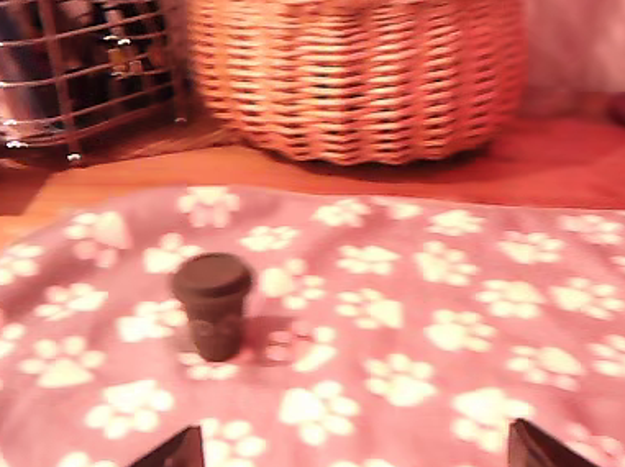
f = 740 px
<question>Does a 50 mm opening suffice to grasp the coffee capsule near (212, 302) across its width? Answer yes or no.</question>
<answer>yes</answer>
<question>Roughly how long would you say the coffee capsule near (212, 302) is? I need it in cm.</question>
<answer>4.6 cm</answer>
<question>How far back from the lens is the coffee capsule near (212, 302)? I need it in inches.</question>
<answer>11.9 in</answer>
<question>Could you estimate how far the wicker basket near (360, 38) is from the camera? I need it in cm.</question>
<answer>41.7 cm</answer>
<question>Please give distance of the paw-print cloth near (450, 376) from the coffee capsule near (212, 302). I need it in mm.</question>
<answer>107 mm</answer>
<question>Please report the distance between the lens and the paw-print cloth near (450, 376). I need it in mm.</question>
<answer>321 mm</answer>
